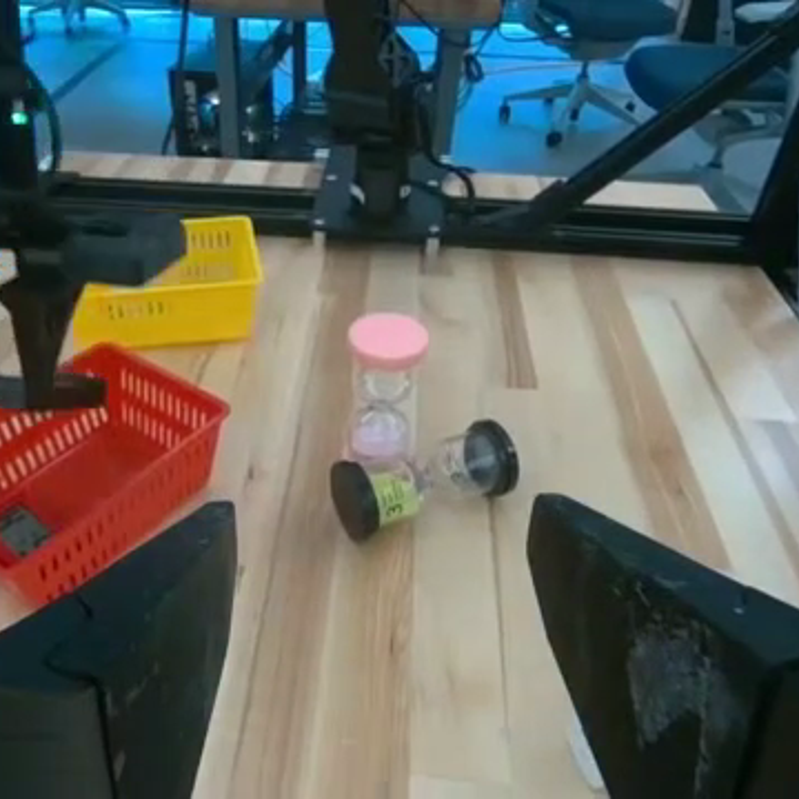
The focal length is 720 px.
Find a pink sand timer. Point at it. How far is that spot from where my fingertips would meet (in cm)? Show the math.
Where the fingertips would meet: at (393, 532), depth ~ 11.0 cm
Pink sand timer: at (389, 336), depth ~ 39.6 cm
Ahead = object depth - fingertip depth = 39.6 - 11.0 = 28.6 cm
Right of the fingertips ~ 2.5 cm
Down from the fingertips ~ -5.8 cm
Straight-line distance = sqrt(ahead**2 + right**2 + down**2) = sqrt(28.6**2 + 2.5**2 + (-5.8)**2) = 29.3 cm
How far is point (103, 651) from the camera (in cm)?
6.1
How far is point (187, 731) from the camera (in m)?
0.079
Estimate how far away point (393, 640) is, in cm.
36.2
